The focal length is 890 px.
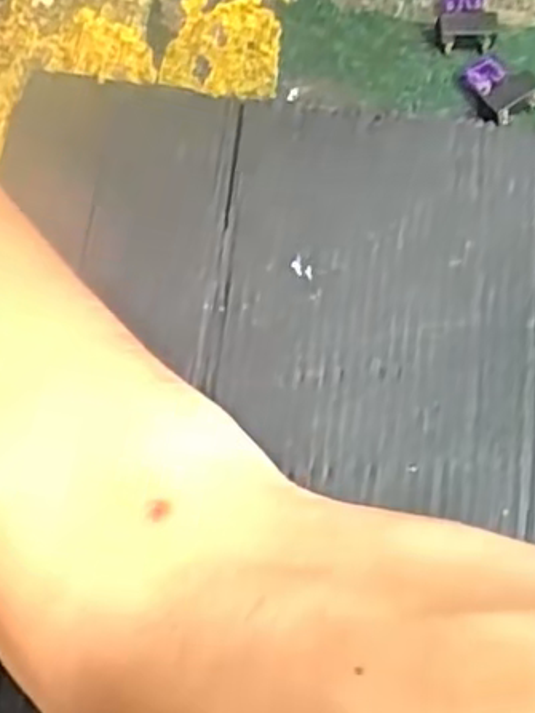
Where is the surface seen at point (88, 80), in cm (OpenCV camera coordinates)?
(-5.1, -7.8, 25.4)

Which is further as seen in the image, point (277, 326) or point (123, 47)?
point (123, 47)

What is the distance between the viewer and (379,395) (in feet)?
0.749

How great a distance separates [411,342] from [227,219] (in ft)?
0.193

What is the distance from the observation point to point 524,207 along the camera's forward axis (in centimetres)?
24.3

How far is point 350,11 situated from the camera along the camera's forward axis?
26.7 centimetres

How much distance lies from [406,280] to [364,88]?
62mm

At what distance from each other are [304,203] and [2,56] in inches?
3.93

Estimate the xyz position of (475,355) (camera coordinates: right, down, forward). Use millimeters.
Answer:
(53, 0, 231)

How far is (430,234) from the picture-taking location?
237mm

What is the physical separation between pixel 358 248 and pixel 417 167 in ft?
0.096

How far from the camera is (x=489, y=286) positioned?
0.236 m

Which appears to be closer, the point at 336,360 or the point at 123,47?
the point at 336,360

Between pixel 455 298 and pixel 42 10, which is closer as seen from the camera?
pixel 455 298

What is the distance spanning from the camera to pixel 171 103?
252 mm

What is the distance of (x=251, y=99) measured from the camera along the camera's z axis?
257mm

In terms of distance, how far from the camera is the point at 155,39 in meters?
0.264

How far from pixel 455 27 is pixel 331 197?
66mm

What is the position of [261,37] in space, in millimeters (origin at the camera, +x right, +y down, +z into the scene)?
(-2, -93, 264)

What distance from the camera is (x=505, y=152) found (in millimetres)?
249

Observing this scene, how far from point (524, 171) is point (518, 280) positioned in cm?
3.2
